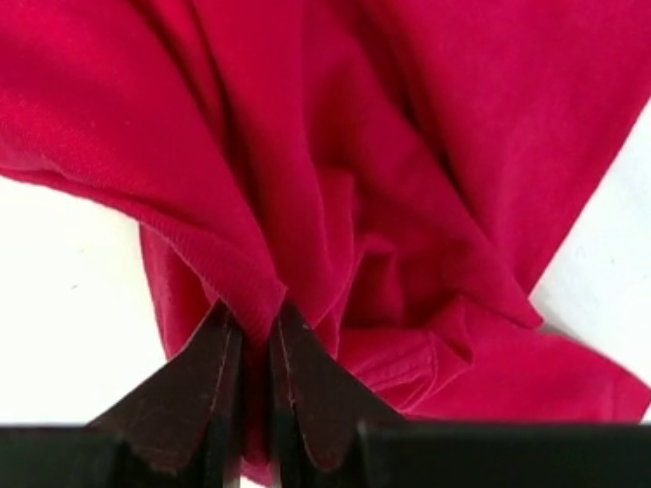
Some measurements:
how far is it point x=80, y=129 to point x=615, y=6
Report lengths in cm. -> approx 16.3 cm
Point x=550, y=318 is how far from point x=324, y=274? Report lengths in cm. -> Close to 11.9 cm.
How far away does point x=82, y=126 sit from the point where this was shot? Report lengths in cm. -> I'd say 15.1 cm.
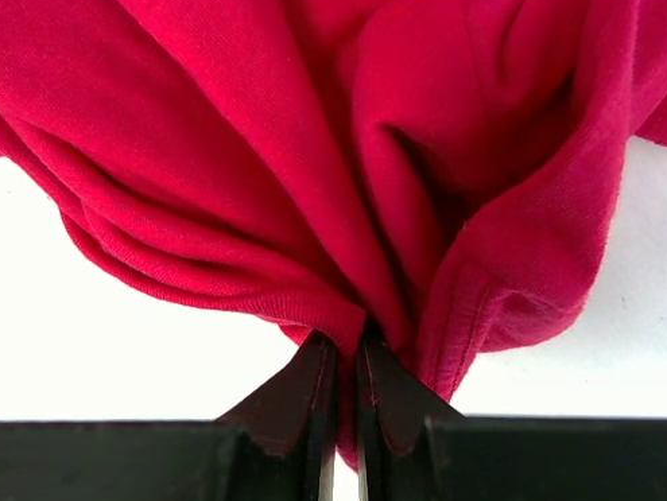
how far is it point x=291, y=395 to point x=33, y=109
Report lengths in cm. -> approx 7.9 cm
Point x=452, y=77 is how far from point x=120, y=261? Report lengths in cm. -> Close to 9.7 cm.
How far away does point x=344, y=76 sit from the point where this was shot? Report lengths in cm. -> I'd say 12.9 cm.
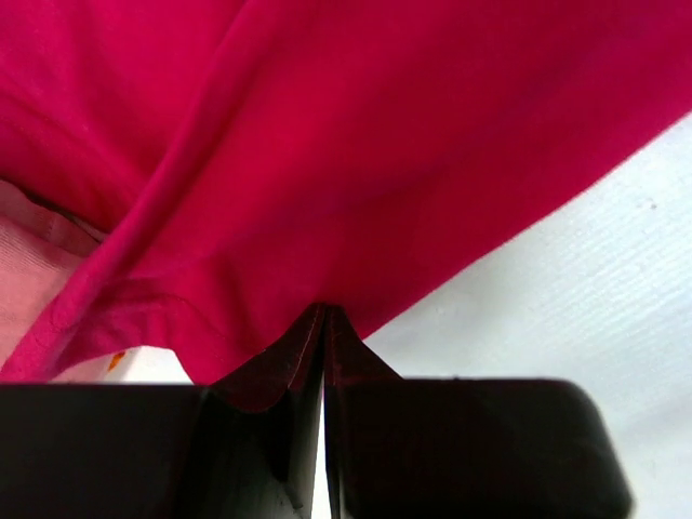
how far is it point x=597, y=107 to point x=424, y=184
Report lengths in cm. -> approx 4.7 cm
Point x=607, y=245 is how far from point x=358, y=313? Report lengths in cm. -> Close to 7.9 cm.
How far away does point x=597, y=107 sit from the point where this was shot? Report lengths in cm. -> I'd say 10.6 cm.
